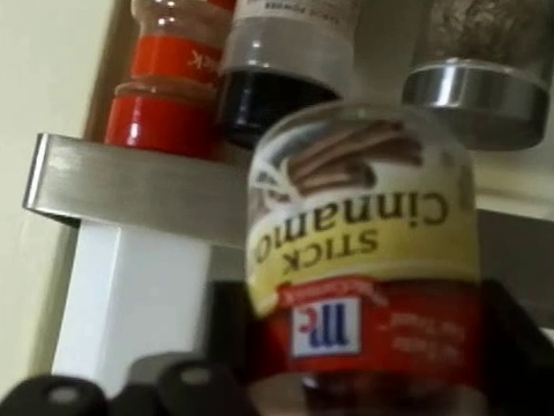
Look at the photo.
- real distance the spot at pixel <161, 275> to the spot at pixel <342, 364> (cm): 14.2
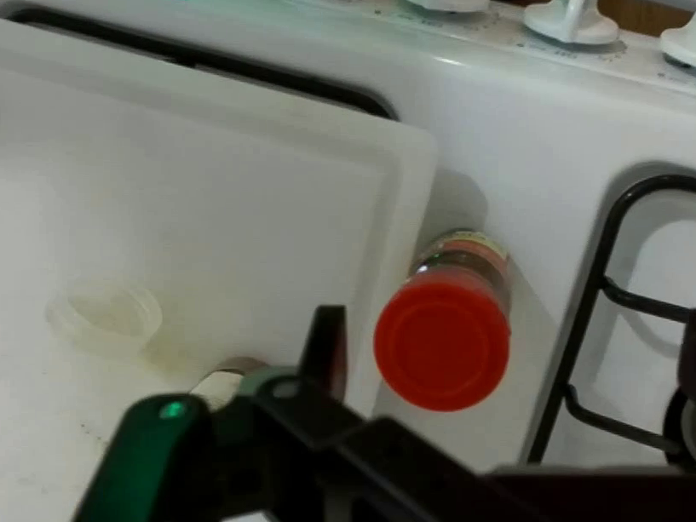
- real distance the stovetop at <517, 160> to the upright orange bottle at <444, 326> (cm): 12.4
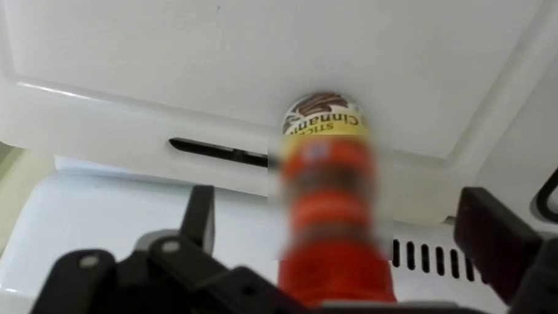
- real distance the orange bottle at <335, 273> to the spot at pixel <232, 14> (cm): 12.6
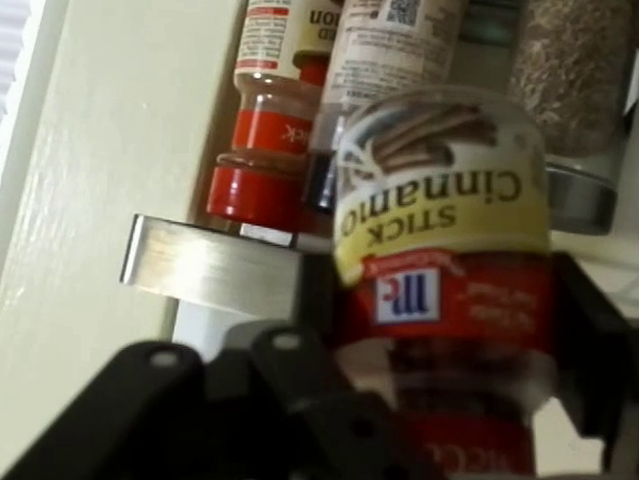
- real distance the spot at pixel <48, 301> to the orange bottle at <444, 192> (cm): 24.4
